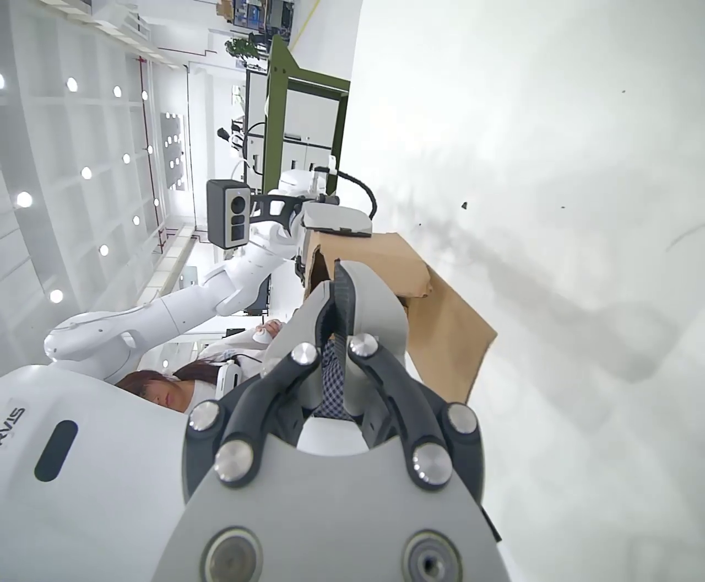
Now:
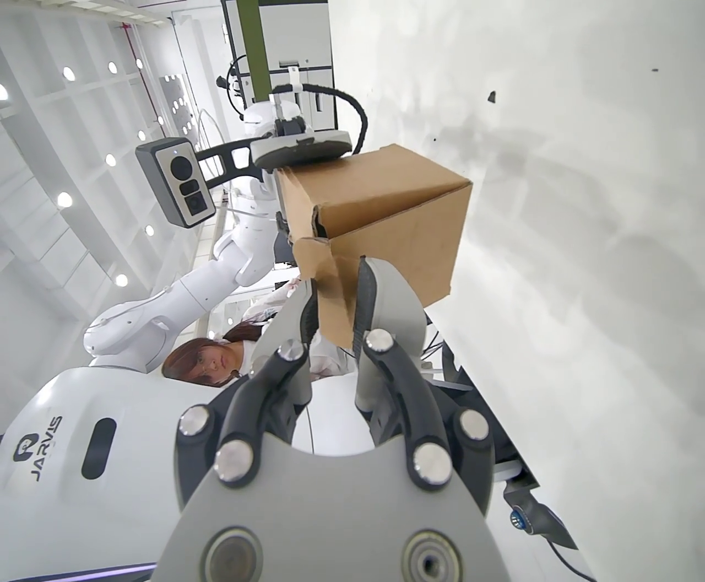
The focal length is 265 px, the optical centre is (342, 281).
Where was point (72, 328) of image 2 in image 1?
out of view
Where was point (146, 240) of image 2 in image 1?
[97, 259]
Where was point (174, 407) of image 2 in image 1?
[135, 420]
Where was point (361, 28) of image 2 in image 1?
[373, 135]
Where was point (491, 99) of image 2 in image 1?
[464, 207]
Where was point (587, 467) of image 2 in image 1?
[523, 478]
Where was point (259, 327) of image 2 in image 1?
[216, 366]
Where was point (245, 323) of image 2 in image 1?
[201, 361]
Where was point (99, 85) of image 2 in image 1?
[99, 103]
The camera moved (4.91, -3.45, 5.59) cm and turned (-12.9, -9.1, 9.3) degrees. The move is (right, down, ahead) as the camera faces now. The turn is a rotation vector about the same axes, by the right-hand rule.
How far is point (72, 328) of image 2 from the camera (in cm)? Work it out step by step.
Match in image 1: out of view, so can't triangulate
Depth by eye ≈ 365.5 cm
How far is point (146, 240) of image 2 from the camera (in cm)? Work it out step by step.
Match in image 1: (97, 259)
Lens distortion: too large to triangulate
Depth by eye ≈ 524.8 cm
